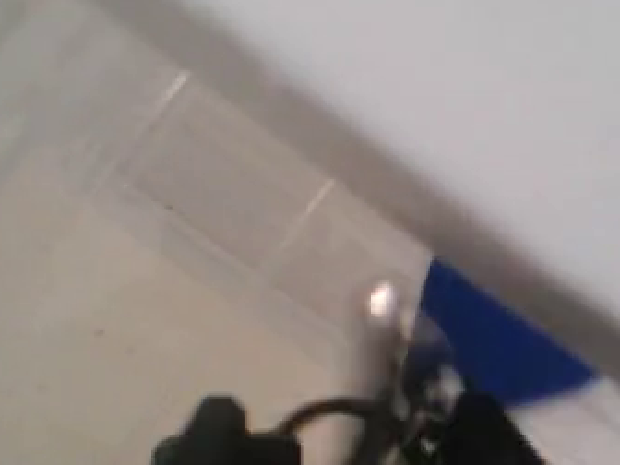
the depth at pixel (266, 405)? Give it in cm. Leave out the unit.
27.2
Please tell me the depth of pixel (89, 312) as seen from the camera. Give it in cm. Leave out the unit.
26.2
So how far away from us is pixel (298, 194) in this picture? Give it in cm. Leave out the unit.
27.3
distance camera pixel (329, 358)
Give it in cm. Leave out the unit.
27.5
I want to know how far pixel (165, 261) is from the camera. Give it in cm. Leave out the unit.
26.5
